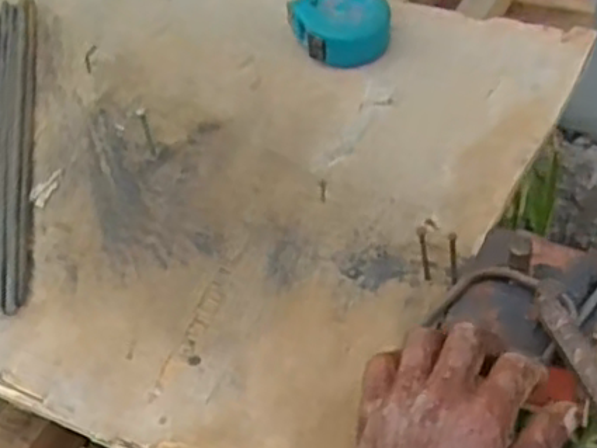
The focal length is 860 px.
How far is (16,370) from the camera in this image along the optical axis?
1.861ft

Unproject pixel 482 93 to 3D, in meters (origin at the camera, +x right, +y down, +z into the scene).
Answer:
(0.151, -0.107, 0.706)

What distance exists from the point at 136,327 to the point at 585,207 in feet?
3.679

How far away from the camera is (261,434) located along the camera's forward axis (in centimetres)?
51.2

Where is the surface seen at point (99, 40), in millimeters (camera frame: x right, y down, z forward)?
(-186, -172, 827)

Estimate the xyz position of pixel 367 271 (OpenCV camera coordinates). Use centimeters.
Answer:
(4.8, 3.3, 59.3)

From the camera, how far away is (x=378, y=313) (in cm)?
56.1

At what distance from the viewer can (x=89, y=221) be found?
0.657m

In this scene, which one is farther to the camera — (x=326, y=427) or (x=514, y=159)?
(x=514, y=159)

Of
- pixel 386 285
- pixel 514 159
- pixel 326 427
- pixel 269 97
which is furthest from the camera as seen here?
pixel 269 97

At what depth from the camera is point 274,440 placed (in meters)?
0.509

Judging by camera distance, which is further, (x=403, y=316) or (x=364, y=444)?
(x=403, y=316)

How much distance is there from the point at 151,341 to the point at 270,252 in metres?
0.106

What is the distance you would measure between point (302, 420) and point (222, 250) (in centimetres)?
15.4

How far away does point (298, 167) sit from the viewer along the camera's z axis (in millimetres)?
671

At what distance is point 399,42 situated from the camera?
2.522 feet

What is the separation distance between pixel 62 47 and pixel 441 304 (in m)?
0.468

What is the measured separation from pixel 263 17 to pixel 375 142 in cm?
20.4

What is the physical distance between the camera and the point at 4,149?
2.353 ft

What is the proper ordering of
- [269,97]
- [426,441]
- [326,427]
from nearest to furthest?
1. [426,441]
2. [326,427]
3. [269,97]

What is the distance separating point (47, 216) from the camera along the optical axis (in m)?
0.664

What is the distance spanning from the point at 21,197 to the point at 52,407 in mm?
199

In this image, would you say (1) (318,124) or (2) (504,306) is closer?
(2) (504,306)
